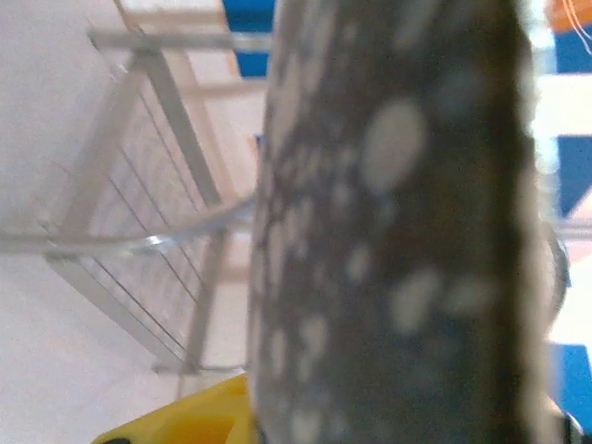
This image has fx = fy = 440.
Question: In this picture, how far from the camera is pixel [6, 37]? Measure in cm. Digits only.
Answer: 36.8

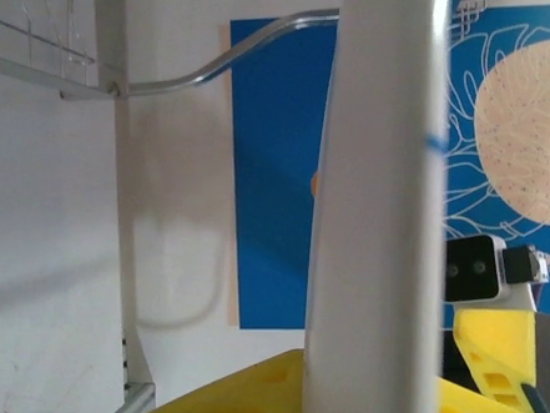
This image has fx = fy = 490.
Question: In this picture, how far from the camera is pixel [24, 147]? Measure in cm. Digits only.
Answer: 45.5

